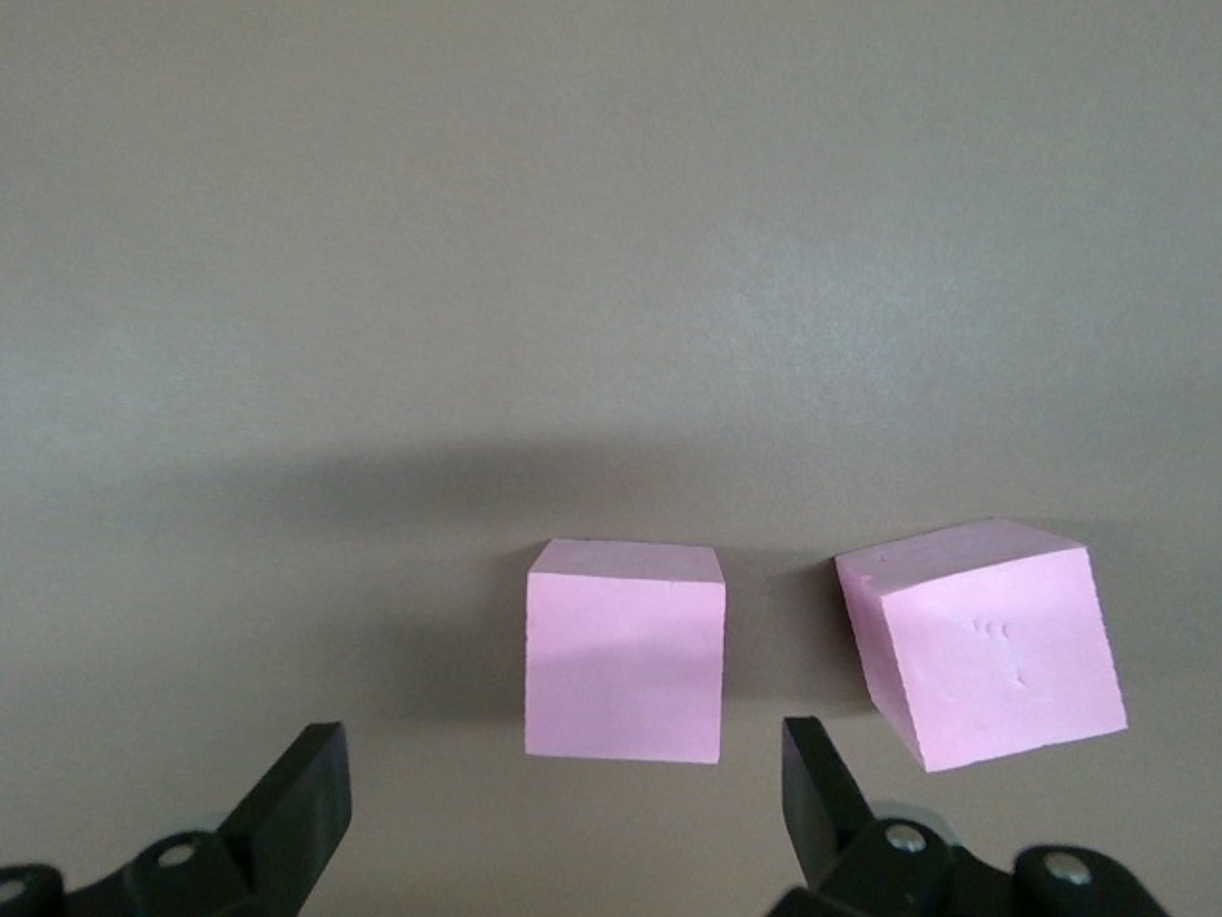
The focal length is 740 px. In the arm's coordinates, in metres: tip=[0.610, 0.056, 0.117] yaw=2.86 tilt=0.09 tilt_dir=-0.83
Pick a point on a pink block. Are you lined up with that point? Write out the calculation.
Pink block: at (625, 616)
Where the gripper would land: (595, 640)
Offset right in the picture ~ 0.009 m
Offset up in the picture ~ 0.008 m
Picture right, in the arm's axes = (cos(yaw), sin(yaw)) = (cos(2.86), sin(2.86)) = (-0.961, 0.278)
Picture up, in the arm's axes = (-sin(yaw), cos(yaw)) = (-0.278, -0.961)
Move = offset right * picture right + offset up * picture up = 0.009 * (-0.961, 0.278) + 0.008 * (-0.278, -0.961) = (-0.011, -0.005) m
Goal = tip + move = (0.610, 0.056) + (-0.011, -0.005) = (0.599, 0.051) m
Length of the move = sqrt((-0.011)**2 + (-0.005)**2) = 0.012 m
Lined up (within 0.02 m)? 0.012 < 0.02, so yes
